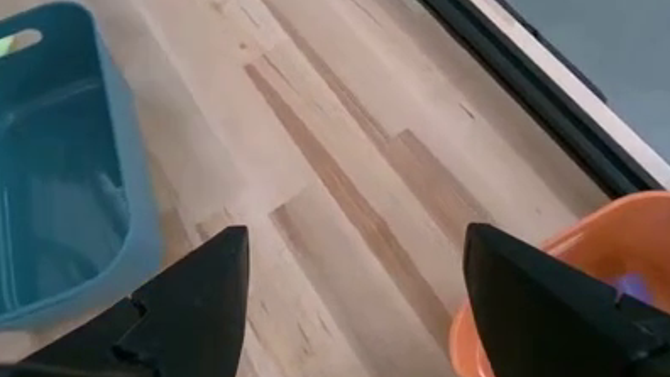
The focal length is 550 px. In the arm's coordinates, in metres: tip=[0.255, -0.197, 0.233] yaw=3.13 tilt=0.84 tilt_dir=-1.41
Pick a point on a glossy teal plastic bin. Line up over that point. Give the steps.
Glossy teal plastic bin: pixel (48, 212)
Going straight down, the gripper lands at: (407, 364)
Offset right in the picture ≈ -0.253 m
Offset up in the picture ≈ 0.105 m
Picture right, in the arm's axes = (cos(yaw), sin(yaw)) = (cos(3.13), sin(3.13)) = (-1.000, 0.012)
Picture up, in the arm's axes = (-sin(yaw), cos(yaw)) = (-0.012, -1.000)
Move = offset right · picture right + offset up · picture up = -0.253 · (-1.000, 0.012) + 0.105 · (-0.012, -1.000) = (0.252, -0.108) m
Target = tip + move = (0.255, -0.197) + (0.252, -0.108) = (0.507, -0.305) m
Distance to move = √(0.252² + (-0.108)²) = 0.274 m
Already lined up (within 0.02 m)? 0.274 ≥ 0.02, so no
